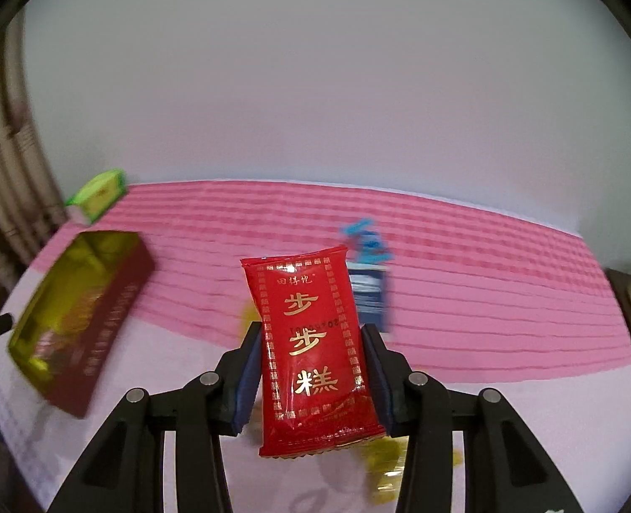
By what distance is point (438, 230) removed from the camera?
331 millimetres

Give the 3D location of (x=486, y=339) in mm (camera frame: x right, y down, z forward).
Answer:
(172, 82, 209)

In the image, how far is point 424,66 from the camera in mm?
267

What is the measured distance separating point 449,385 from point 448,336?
0.051 meters

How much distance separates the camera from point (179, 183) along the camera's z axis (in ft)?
1.527

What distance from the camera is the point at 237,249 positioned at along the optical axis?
12.26 inches

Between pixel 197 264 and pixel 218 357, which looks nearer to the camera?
pixel 218 357

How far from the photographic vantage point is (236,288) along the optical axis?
267 millimetres

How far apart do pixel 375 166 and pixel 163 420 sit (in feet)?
1.345

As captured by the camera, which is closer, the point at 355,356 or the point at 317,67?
the point at 355,356

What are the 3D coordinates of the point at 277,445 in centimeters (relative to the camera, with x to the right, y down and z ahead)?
(-1.6, 7.8, 8.5)

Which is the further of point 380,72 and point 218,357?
point 380,72

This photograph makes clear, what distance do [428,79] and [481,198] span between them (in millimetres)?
218

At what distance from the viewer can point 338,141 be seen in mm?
375

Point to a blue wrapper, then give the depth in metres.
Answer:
(367, 243), 0.284 metres

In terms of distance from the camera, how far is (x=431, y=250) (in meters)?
0.302

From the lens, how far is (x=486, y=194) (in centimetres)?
36.7

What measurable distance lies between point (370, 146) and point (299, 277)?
0.314m
